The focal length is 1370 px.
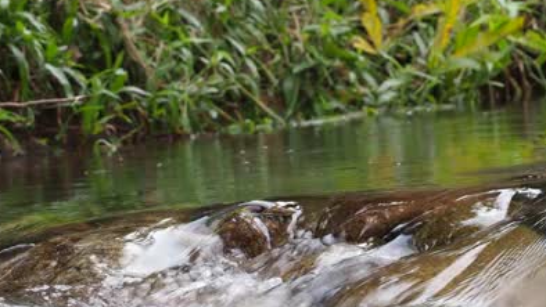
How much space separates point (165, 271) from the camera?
384cm

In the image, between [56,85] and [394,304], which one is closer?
[394,304]

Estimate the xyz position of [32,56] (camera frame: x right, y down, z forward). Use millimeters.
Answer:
(-1214, -493, 7007)

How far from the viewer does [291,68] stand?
26.4ft

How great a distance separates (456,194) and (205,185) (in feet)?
4.45

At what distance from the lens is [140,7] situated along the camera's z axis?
24.3 feet

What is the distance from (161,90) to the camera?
7.36 metres

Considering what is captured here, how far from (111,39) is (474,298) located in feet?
14.8

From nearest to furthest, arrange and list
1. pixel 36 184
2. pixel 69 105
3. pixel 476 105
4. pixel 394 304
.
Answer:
pixel 394 304 < pixel 36 184 < pixel 69 105 < pixel 476 105

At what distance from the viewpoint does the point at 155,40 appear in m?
7.61

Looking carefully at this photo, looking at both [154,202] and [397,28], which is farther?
[397,28]

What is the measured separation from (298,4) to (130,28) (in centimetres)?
128

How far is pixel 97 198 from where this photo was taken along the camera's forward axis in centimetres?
505

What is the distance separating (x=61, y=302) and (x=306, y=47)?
468 centimetres

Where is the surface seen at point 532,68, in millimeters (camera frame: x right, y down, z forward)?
(1765, -580, 9293)

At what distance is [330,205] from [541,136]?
7.06 feet

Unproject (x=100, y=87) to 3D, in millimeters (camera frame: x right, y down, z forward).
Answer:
(-869, -332, 6975)

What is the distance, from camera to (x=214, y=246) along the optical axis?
13.1 feet

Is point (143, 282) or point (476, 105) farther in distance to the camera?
point (476, 105)

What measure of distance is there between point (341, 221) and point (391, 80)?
14.6 ft

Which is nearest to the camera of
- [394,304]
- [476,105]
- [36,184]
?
[394,304]

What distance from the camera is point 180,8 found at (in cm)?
777

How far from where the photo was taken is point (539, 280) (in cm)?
324
